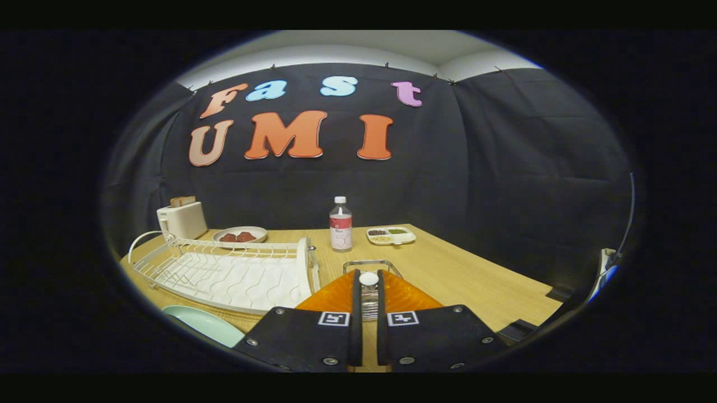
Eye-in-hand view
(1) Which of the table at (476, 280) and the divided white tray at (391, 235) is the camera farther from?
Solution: the divided white tray
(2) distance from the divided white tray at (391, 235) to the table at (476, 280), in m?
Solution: 0.308m
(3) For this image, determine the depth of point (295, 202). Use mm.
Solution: 693mm
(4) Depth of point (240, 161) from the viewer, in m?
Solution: 0.631m
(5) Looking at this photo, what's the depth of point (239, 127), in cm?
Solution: 59.5cm
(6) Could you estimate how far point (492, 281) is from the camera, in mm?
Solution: 305mm
